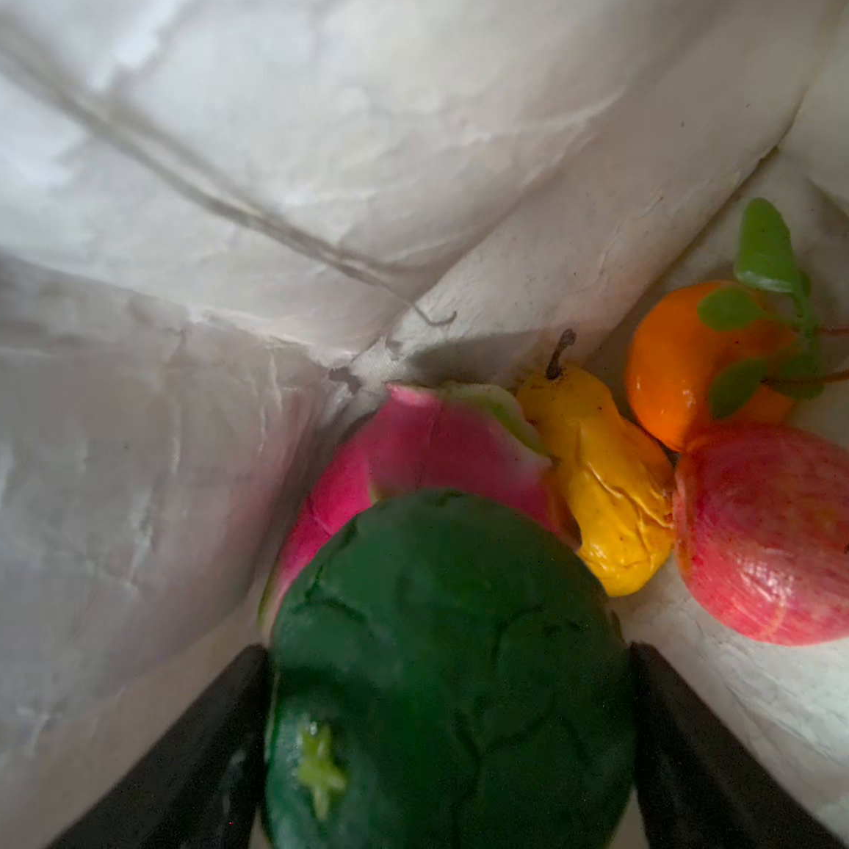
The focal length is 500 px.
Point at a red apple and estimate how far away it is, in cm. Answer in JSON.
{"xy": [788, 550], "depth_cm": 13.1}
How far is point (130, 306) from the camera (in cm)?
9.2
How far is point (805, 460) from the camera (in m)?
0.139
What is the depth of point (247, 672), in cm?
8.3
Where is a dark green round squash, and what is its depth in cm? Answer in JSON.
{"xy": [450, 657], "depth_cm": 7.2}
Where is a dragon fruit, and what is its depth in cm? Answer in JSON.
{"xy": [450, 437], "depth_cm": 14.7}
